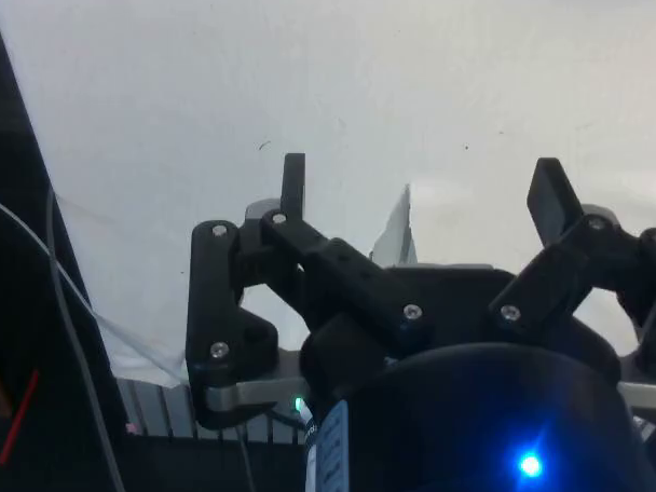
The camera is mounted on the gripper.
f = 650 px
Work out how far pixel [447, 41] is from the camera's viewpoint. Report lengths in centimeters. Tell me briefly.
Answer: The camera is 56.7 cm from pixel [447, 41].
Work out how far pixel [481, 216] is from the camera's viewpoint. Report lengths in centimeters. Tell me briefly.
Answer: The camera is 70.3 cm from pixel [481, 216].
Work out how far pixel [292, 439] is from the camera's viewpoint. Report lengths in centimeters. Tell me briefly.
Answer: The camera is 107.2 cm from pixel [292, 439].
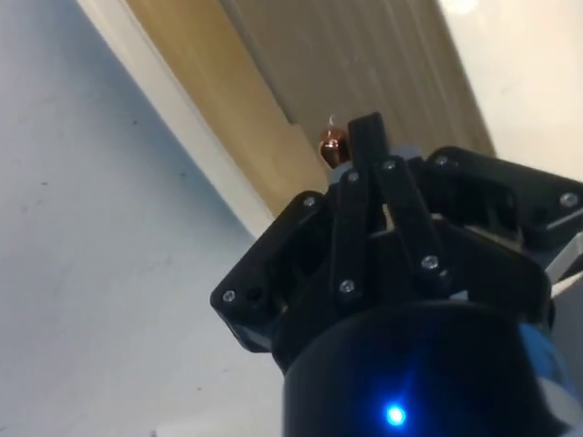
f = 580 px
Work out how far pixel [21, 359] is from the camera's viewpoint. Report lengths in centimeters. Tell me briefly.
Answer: The camera is 55.4 cm from pixel [21, 359].
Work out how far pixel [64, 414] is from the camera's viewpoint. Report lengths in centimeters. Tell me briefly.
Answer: The camera is 59.8 cm from pixel [64, 414].
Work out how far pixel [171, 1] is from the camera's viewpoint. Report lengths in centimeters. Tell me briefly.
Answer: The camera is 44.0 cm from pixel [171, 1].
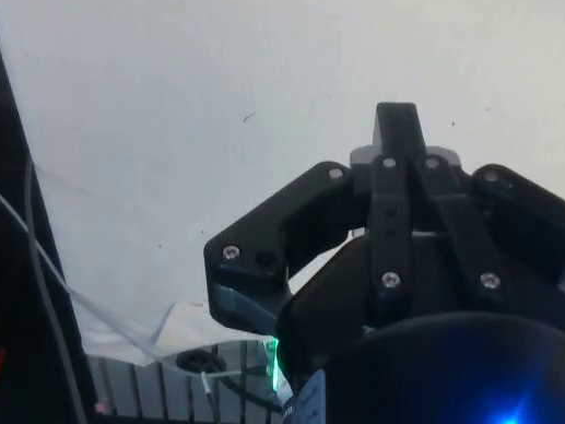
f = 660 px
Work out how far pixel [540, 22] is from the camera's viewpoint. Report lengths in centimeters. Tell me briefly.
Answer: The camera is 56.4 cm from pixel [540, 22].
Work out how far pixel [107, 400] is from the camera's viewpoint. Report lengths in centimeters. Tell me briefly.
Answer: The camera is 105.0 cm from pixel [107, 400].
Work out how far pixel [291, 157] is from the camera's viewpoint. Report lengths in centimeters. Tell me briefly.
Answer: The camera is 68.7 cm from pixel [291, 157].
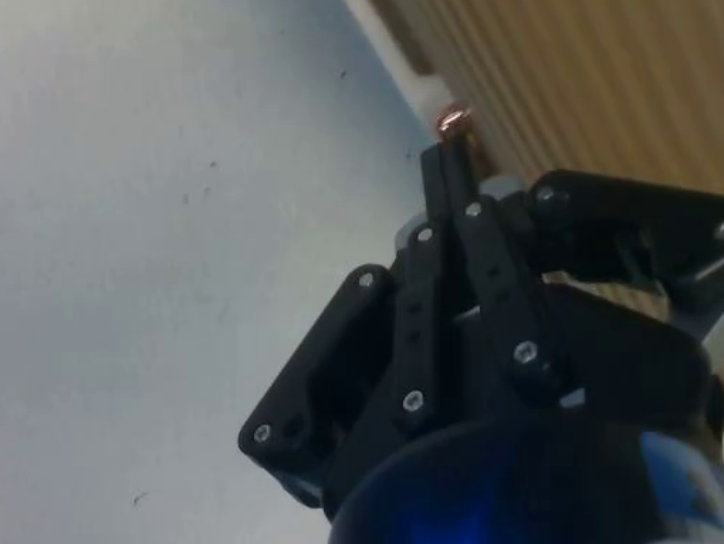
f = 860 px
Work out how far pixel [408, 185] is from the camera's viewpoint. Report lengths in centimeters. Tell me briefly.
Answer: The camera is 50.0 cm from pixel [408, 185].
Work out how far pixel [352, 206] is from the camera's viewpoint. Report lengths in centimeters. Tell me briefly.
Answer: The camera is 50.5 cm from pixel [352, 206].
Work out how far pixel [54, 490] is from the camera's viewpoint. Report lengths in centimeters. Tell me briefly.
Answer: The camera is 61.5 cm from pixel [54, 490].
